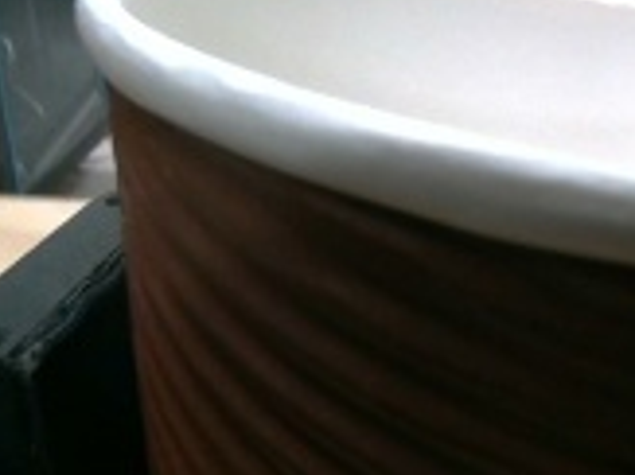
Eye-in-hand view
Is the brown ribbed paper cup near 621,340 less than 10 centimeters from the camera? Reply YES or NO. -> YES
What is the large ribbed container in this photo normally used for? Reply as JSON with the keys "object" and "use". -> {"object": "cup", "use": "holding drinks"}
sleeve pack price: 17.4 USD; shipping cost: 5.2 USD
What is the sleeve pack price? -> The sleeve pack price is 17.4 USD.
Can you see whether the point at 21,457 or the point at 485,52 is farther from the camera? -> The point at 485,52
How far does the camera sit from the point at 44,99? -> 180.7 centimeters
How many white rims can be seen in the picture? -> There is one white rim.
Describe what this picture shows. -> A blurry close-up shows a brown ribbed cup with a rolled white rim, with a black object beside it on the left and a patch of light tan surface behind.
